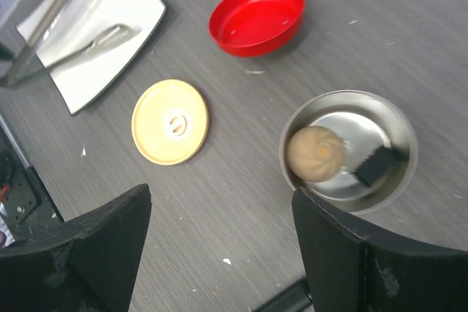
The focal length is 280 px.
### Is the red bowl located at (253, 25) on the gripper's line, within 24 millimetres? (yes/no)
No

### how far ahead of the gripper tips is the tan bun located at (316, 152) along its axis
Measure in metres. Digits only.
0.102

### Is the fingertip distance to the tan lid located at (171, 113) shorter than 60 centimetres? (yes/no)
Yes

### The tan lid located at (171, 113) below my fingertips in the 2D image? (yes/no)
No

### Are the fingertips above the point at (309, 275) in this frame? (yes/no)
Yes

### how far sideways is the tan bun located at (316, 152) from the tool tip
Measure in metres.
0.093 to the right

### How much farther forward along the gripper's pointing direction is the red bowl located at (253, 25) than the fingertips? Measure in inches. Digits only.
10.7

